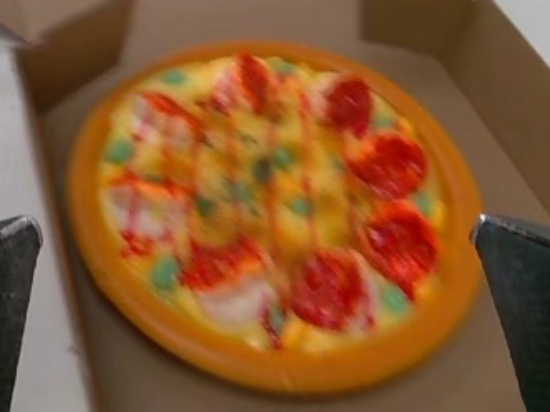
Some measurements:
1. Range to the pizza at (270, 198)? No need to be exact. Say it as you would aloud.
Ten inches
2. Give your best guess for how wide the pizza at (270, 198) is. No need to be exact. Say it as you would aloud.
Six inches
